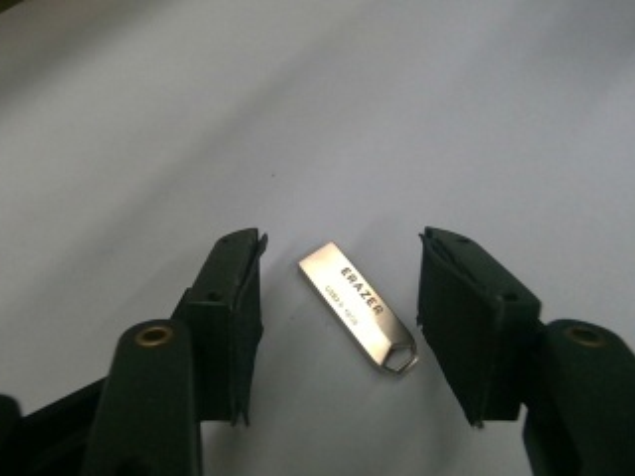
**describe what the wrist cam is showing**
A small metallic USB stick marked ERAZER lies on a plain pale surface between the open dark jaws of a gripper.

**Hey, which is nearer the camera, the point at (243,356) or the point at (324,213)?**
the point at (243,356)

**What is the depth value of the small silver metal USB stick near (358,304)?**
11.4 cm

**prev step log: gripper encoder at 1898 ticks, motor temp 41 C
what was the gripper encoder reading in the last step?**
The gripper encoder read 1898 ticks.

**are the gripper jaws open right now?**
Yes, they're open.

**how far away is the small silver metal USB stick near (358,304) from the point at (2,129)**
12.8 cm

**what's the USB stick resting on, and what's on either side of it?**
It's lying on a plain pale grey-white surface, between the two gripper jaws.

